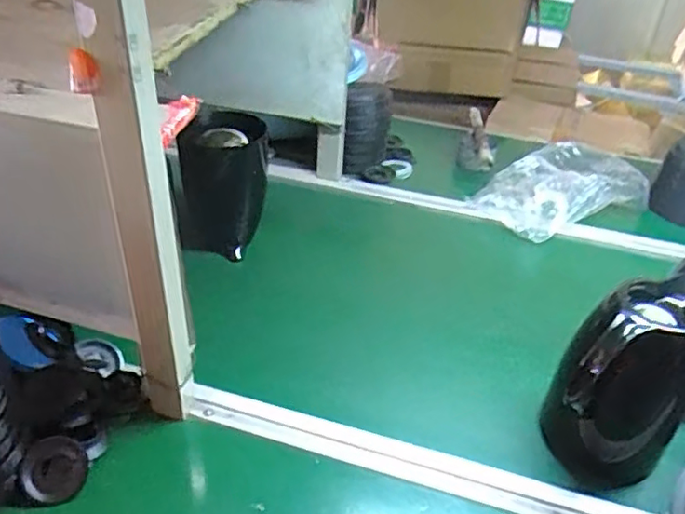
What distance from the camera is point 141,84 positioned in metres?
0.460

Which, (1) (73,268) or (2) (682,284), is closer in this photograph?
(2) (682,284)

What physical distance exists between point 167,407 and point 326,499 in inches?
8.32

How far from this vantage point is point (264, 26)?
0.914m

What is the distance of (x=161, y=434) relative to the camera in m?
0.653

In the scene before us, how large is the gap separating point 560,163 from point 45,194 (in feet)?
3.054

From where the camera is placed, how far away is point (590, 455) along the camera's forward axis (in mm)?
659

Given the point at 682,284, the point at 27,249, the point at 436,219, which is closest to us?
the point at 682,284

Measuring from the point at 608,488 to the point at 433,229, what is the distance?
52.3cm

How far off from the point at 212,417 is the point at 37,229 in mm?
278

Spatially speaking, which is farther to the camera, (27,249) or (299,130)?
(299,130)

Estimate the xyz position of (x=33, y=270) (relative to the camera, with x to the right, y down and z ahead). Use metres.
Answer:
(-0.348, 0.015, 0.677)

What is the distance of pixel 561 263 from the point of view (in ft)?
3.244

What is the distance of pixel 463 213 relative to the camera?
1061 mm

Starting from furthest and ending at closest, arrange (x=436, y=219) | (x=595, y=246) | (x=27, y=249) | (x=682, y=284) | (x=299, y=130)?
(x=299, y=130) > (x=436, y=219) > (x=595, y=246) > (x=27, y=249) > (x=682, y=284)

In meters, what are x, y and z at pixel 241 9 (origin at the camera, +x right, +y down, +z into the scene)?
(-0.143, -0.350, 0.856)

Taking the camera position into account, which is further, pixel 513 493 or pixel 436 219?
pixel 436 219

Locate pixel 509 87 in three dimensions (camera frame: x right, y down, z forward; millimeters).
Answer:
(496, -502, 1813)

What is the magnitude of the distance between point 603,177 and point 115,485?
0.895 metres

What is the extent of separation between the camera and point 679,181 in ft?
3.592

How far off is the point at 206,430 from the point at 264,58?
1.901 feet

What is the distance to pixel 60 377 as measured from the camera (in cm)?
67.9

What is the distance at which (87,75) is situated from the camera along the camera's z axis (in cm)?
45.0
